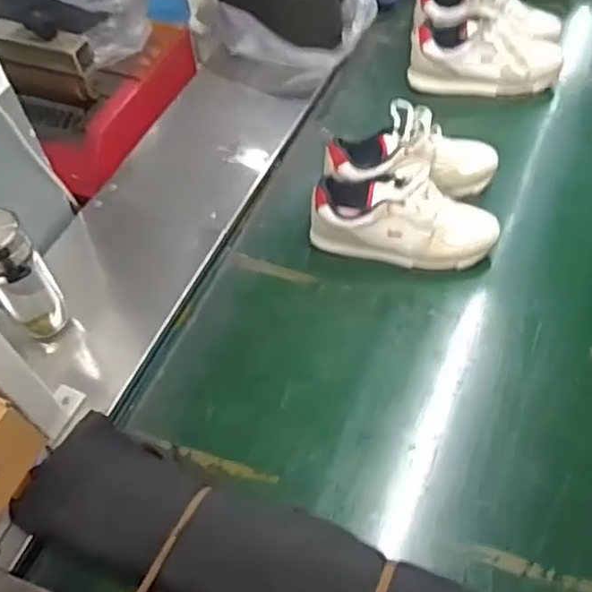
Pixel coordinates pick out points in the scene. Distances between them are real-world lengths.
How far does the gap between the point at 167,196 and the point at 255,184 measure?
7.41 inches

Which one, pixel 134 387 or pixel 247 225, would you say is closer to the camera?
pixel 134 387

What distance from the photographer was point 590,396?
2.909 ft

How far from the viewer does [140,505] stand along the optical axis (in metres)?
0.850

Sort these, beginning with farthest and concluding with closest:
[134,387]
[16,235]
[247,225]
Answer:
[247,225] > [134,387] > [16,235]

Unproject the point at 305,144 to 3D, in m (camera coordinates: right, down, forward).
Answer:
(0.021, -0.266, 1.218)

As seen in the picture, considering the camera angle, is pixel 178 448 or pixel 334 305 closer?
pixel 178 448

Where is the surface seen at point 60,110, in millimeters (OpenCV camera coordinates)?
(-390, -304, 1175)

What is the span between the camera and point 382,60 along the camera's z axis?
4.518ft

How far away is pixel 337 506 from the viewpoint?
0.831 meters

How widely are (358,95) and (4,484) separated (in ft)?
3.166

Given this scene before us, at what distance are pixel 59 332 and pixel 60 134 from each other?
39.7cm

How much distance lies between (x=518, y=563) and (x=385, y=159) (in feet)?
2.028

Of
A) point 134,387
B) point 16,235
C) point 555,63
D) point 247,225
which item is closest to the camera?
point 16,235

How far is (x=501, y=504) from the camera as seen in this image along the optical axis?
818 millimetres

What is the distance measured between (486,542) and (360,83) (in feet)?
2.991

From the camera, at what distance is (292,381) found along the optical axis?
944 mm

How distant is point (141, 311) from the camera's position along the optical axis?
49.68 inches

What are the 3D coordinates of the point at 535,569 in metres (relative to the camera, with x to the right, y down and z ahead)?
(0.289, 0.330, 0.751)

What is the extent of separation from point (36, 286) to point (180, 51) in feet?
2.017

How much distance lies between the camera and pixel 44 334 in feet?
3.136

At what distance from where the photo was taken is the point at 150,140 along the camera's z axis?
1225 millimetres
